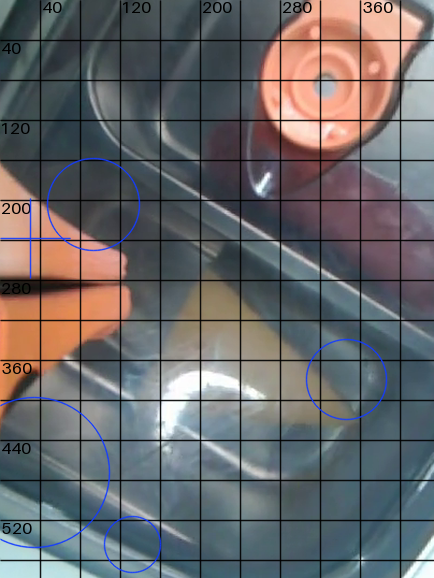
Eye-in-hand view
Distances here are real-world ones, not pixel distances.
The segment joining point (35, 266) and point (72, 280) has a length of 0.015 meters.
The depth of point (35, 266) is 0.081 meters.
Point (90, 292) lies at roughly 0.098 meters from the camera.
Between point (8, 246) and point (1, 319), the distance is 0.010 meters.
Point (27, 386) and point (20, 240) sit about 0.021 meters from each other.
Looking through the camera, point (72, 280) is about 0.096 meters away.
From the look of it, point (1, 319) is 0.071 meters from the camera.
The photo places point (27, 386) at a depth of 0.079 meters.
